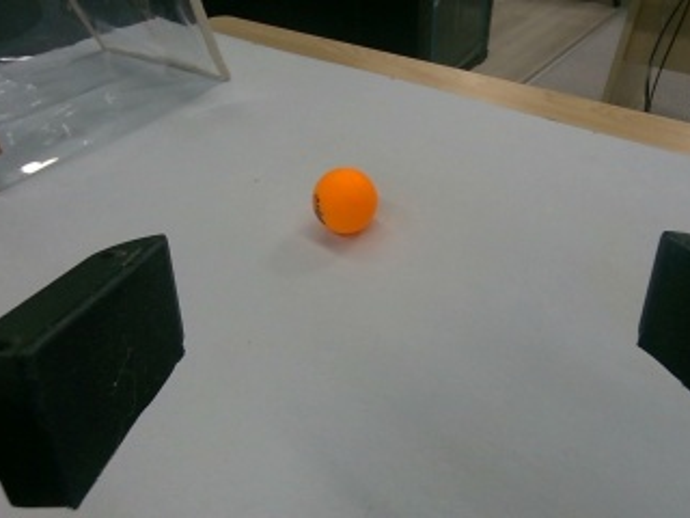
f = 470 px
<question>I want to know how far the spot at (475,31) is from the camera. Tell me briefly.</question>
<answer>The distance from the camera to the spot at (475,31) is 212.5 cm.</answer>
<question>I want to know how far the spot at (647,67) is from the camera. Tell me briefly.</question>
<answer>The distance from the camera to the spot at (647,67) is 129.8 cm.</answer>
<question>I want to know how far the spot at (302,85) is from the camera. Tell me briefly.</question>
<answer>The distance from the camera to the spot at (302,85) is 46.7 cm.</answer>
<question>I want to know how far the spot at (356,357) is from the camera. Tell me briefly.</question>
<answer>The distance from the camera to the spot at (356,357) is 22.9 cm.</answer>
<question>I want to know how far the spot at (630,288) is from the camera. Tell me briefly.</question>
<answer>The distance from the camera to the spot at (630,288) is 23.9 cm.</answer>
